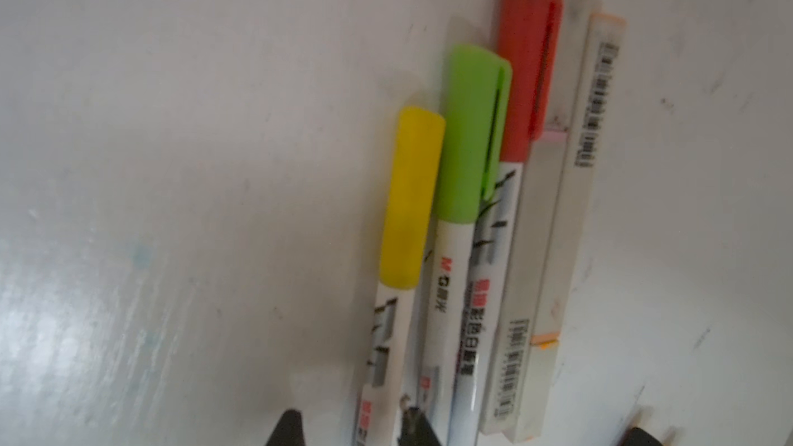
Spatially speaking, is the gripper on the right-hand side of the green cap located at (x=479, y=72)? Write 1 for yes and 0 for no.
0
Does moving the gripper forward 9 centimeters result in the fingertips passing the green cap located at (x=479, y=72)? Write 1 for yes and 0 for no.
1
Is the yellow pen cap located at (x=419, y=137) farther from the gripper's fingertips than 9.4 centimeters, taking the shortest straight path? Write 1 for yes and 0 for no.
0
